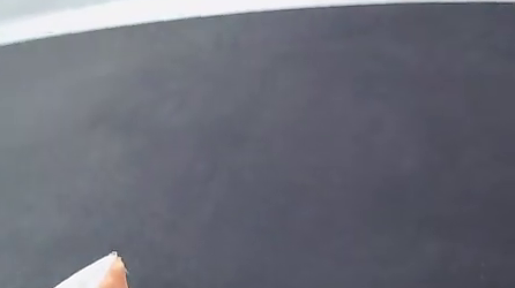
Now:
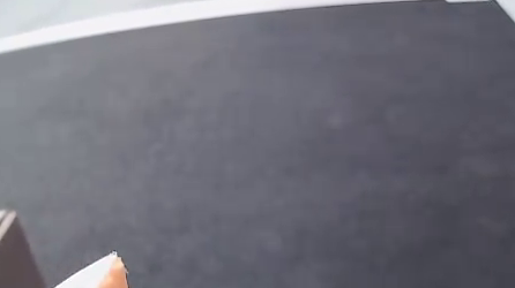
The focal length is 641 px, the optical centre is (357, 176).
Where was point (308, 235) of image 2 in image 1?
out of view
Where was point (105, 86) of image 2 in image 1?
[158, 92]
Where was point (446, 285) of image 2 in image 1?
out of view
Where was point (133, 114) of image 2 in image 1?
[189, 133]
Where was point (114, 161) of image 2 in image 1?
[170, 196]
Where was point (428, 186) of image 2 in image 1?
[500, 256]
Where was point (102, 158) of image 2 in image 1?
[156, 190]
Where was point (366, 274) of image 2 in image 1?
out of view
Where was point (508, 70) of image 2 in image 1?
out of view
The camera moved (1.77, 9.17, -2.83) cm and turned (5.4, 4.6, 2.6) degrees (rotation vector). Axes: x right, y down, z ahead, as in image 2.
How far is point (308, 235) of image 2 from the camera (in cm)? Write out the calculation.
In image 1: out of view, so can't triangulate
Depth ≈ 44.5 cm
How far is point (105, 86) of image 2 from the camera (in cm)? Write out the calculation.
In image 1: (158, 92)
Lens distortion: too large to triangulate
Depth ≈ 73.3 cm
